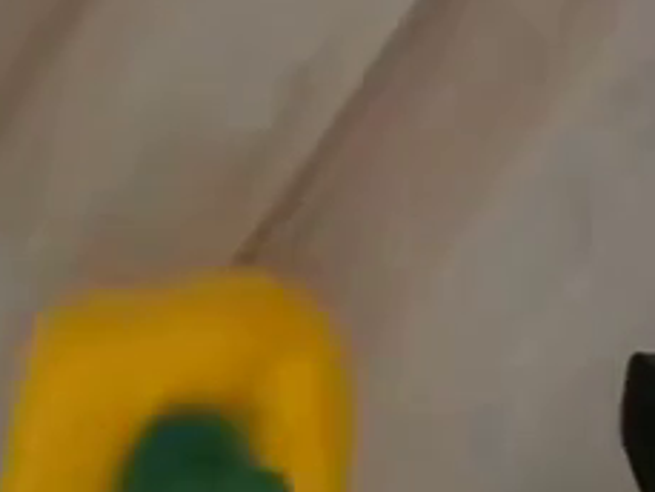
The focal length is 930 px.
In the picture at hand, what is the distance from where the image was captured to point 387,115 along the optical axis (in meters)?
0.241

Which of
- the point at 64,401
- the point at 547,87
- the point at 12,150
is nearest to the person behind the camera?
the point at 64,401

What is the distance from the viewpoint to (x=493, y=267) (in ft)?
0.820

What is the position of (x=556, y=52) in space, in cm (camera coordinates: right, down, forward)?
(5.9, -5.0, 24.7)

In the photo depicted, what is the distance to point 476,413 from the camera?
0.830 ft

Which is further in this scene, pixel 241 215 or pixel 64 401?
pixel 241 215

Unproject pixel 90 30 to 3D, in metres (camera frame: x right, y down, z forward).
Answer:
(-0.059, -0.054, 0.226)

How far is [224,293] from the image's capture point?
0.600 feet

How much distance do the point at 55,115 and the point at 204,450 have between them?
0.334 feet

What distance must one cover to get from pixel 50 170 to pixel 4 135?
14mm

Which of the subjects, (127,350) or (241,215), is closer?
(127,350)

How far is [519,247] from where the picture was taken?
0.822 ft

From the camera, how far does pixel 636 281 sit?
25.7 cm

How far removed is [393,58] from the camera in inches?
9.44

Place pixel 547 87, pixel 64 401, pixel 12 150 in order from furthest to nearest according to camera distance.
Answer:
pixel 547 87
pixel 12 150
pixel 64 401

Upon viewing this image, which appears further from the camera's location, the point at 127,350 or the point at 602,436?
the point at 602,436

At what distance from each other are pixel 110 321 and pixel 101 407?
0.055ft

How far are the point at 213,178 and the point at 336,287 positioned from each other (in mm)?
43

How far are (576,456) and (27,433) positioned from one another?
0.513 ft

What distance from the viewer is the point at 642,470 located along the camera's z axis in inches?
4.24

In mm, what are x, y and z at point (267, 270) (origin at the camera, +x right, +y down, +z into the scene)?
(-16, 6, 239)

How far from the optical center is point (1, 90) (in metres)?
0.223
